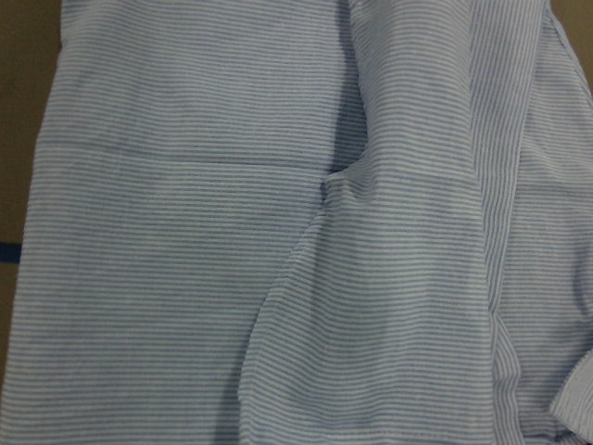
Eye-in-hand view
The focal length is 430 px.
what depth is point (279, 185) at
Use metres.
about 0.217 m
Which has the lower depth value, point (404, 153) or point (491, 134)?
point (404, 153)
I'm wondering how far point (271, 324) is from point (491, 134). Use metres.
about 0.162 m
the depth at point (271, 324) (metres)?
about 0.205 m
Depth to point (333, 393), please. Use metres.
about 0.203 m
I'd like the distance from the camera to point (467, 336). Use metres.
about 0.216 m
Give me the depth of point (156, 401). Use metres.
about 0.192 m
